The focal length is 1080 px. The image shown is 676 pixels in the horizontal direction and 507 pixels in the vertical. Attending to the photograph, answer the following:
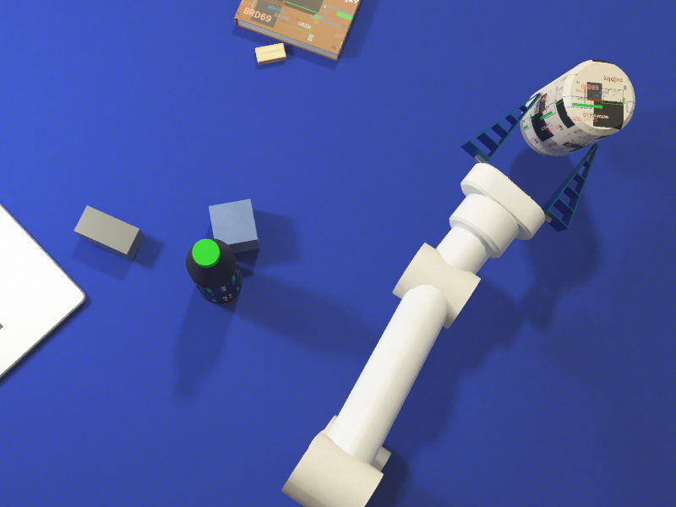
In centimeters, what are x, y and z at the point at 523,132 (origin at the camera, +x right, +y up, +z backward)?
(22.9, 15.0, -133.4)

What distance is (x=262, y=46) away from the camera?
1421 millimetres

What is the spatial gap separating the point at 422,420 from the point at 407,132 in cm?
37.3

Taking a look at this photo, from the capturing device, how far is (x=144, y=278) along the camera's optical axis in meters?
1.36

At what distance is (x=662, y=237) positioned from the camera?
1.39m

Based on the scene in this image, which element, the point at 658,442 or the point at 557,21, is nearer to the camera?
the point at 658,442

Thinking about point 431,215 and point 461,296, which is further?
point 431,215

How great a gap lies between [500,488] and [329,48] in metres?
0.60

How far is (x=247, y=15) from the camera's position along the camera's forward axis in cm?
141.8

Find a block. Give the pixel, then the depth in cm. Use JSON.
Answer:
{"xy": [270, 53], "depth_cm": 141.9}

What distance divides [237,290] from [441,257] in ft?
0.92

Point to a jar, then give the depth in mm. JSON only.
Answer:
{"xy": [579, 109], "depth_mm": 1201}

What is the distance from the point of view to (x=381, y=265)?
4.508ft

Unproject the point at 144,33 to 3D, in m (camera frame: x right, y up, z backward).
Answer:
(-0.257, 0.292, -1.435)

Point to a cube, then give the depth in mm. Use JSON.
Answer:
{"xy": [235, 225], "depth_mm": 1328}

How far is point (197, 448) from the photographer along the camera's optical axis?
1321 mm

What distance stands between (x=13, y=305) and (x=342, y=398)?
42.5 cm

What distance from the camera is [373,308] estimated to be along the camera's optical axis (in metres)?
1.36

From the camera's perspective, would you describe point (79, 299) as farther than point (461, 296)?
Yes

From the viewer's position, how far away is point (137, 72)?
1.42 metres
